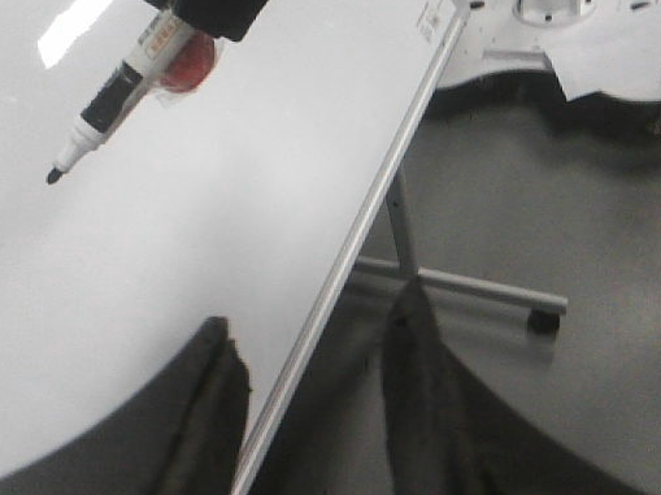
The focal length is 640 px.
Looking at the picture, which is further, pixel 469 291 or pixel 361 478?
pixel 469 291

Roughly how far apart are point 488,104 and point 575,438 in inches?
38.12

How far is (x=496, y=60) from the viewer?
1685mm

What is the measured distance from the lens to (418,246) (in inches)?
59.93

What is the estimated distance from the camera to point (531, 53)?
5.464ft

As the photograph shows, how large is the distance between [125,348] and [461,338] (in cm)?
102.7

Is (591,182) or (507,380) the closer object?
(507,380)

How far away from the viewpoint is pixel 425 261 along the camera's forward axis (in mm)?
1487

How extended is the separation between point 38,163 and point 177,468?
35.8 centimetres

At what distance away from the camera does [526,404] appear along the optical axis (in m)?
1.223

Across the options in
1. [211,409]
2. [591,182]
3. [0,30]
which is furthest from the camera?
[591,182]

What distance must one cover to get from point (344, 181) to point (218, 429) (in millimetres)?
471

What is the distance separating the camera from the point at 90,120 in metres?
0.238

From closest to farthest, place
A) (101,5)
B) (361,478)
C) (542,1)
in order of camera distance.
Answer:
1. (101,5)
2. (361,478)
3. (542,1)

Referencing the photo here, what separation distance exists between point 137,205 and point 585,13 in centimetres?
164.3

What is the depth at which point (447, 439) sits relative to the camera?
8.3cm

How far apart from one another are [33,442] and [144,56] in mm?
238

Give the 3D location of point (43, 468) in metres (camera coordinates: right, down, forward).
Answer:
(-0.032, 0.024, 0.071)

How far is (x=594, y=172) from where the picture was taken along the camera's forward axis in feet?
5.096

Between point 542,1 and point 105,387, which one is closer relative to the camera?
point 105,387

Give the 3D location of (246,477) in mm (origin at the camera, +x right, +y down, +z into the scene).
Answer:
(-57, 155, 440)

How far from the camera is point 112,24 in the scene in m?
0.429

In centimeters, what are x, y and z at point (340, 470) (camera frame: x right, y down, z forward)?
(1.9, 41.5, 121.4)
